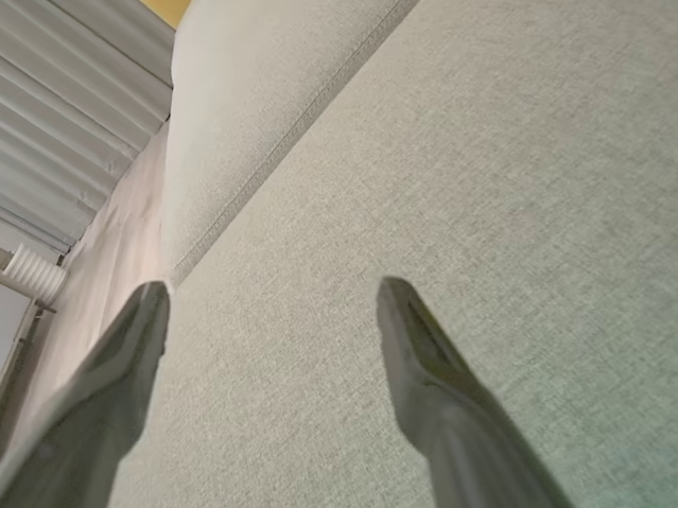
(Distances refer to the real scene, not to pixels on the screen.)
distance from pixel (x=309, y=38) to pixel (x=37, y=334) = 315.6 centimeters
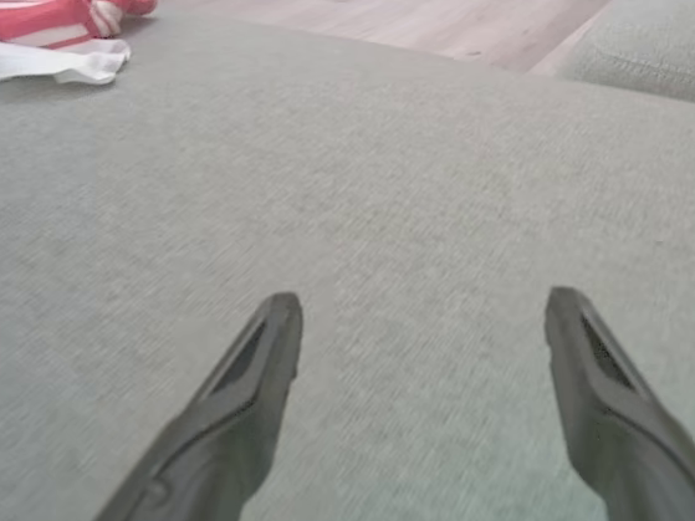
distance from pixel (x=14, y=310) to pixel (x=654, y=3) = 57.4 centimeters
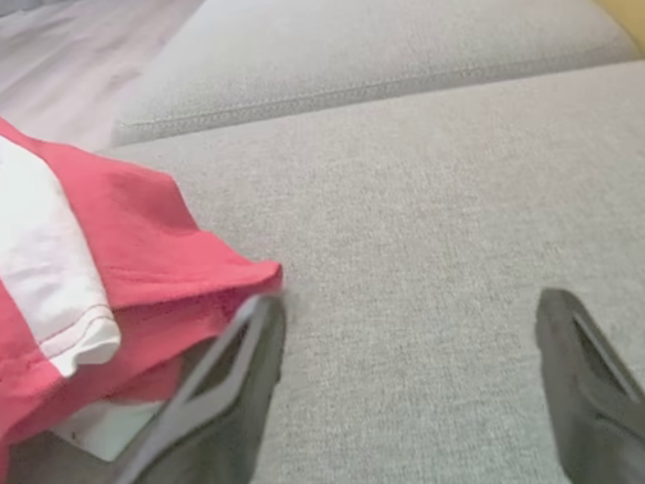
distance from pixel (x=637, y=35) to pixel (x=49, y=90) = 196.6 centimeters
